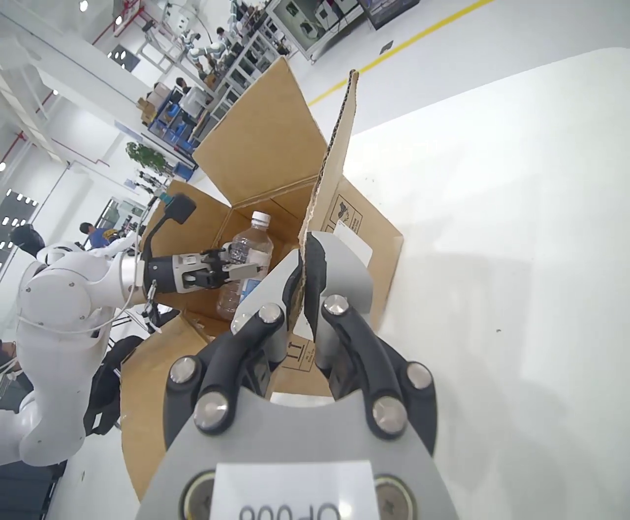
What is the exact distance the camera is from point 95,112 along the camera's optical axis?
176.91 inches

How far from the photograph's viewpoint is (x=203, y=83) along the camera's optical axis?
4.74 metres

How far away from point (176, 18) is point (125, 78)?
1.70 meters

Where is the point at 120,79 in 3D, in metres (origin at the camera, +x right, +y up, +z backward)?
(-3.959, 3.717, -4.559)

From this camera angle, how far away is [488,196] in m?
0.29

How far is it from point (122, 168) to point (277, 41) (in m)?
4.94

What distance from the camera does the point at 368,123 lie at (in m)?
1.67

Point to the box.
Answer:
(366, 260)

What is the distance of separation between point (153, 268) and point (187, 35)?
6.53m

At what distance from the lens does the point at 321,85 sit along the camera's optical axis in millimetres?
2641

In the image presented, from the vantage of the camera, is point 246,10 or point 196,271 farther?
point 246,10

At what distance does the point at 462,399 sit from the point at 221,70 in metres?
5.87

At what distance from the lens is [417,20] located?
178.7cm

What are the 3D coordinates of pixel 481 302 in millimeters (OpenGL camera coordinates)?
(192, -52, -251)

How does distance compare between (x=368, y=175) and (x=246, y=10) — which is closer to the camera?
(x=368, y=175)

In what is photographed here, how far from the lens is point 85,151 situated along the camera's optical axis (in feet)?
18.09

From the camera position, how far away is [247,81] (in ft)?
14.33

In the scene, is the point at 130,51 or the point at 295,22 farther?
the point at 130,51
